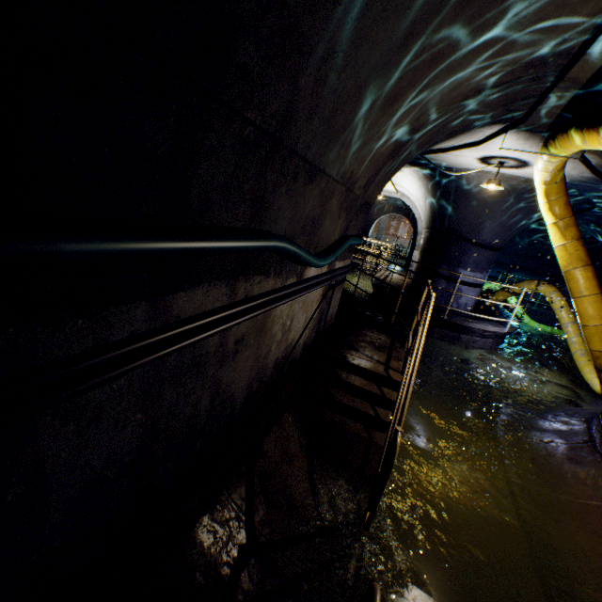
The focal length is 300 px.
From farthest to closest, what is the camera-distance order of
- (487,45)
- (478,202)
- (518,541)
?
(478,202)
(518,541)
(487,45)

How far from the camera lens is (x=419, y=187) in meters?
9.69

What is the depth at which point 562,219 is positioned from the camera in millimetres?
5457

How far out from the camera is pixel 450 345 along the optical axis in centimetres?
866

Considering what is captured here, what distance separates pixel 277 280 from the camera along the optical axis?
8.93ft

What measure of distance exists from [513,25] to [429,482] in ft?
15.5

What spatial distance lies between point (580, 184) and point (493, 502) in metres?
6.83

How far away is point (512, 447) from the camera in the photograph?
4.72m

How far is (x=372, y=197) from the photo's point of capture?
15.7ft

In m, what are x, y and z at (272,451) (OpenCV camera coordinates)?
(-0.31, 1.61, 3.21)

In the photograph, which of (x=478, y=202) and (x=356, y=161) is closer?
(x=356, y=161)

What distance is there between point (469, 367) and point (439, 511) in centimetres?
471

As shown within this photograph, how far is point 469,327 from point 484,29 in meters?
7.56

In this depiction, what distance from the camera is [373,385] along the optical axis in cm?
420

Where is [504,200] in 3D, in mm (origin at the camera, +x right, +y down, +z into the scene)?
(5444, -2678, 8047)

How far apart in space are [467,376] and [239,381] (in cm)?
647

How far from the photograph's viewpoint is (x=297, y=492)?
303 centimetres

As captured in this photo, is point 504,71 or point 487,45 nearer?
point 487,45

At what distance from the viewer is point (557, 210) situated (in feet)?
18.0

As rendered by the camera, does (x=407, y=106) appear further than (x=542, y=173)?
No

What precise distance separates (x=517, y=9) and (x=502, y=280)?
1692 cm

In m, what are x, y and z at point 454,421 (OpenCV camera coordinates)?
(2.70, 2.13, 5.29)

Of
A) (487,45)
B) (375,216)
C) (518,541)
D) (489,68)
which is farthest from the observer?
(375,216)
